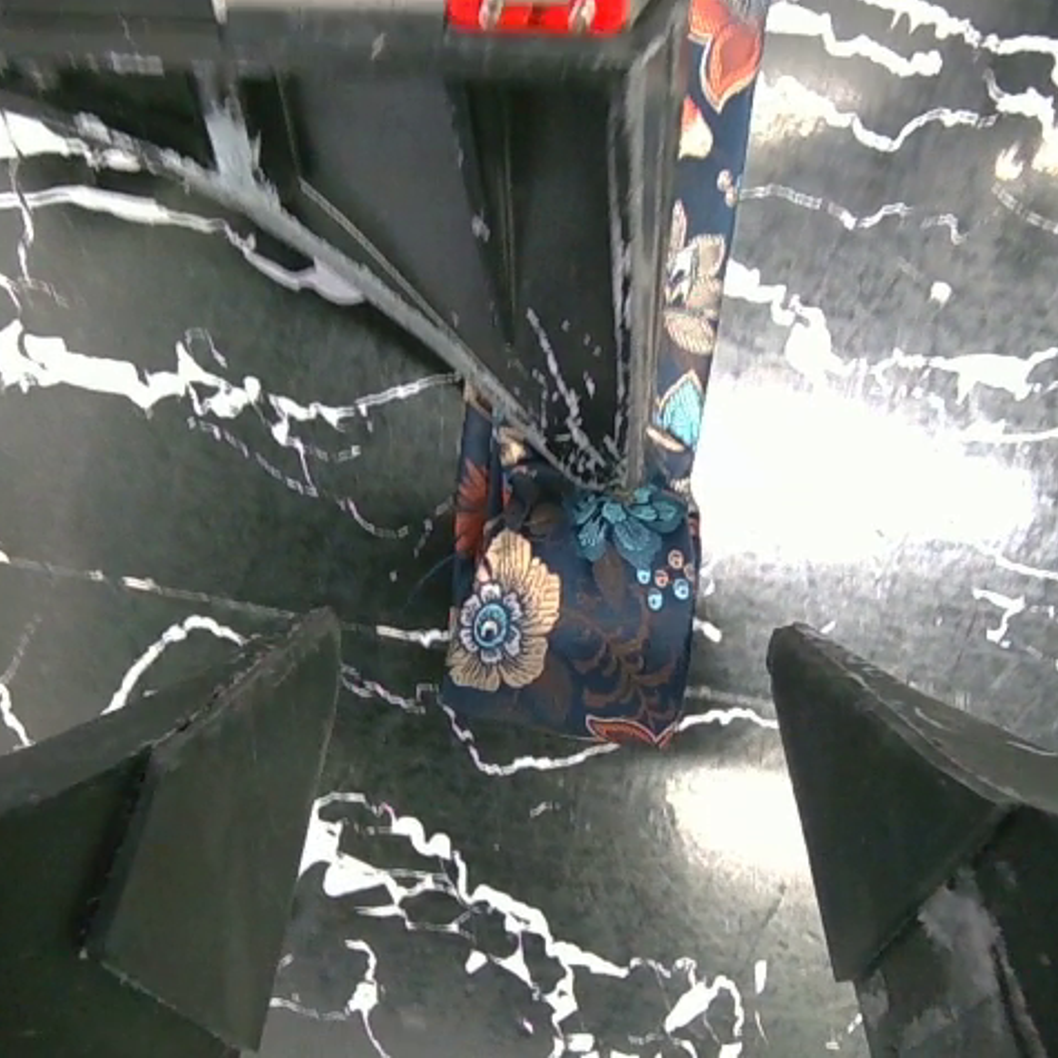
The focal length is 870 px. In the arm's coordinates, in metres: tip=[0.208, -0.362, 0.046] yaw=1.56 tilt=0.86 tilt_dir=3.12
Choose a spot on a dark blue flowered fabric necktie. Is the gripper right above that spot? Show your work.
Dark blue flowered fabric necktie: at (575, 580)
Going straight down, the gripper lands at: (560, 635)
Error right in the picture: about 0.003 m
Error up in the picture: about 0.010 m
Picture right, in the arm's axes = (cos(yaw), sin(yaw)) = (cos(1.56), sin(1.56)) = (0.011, 1.000)
Picture up, in the arm's axes = (-sin(yaw), cos(yaw)) = (-1.000, 0.011)
Move = error right * picture right + error up * picture up = 0.003 * (0.011, 1.000) + 0.010 * (-1.000, 0.011) = (-0.010, 0.003) m
Goal = tip + move = (0.208, -0.362) + (-0.010, 0.003) = (0.198, -0.359) m
Distance to move = sqrt((-0.010)^2 + 0.003^2) = 0.010 m
Lined up (within 0.02 m)? 0.010 < 0.02, so yes
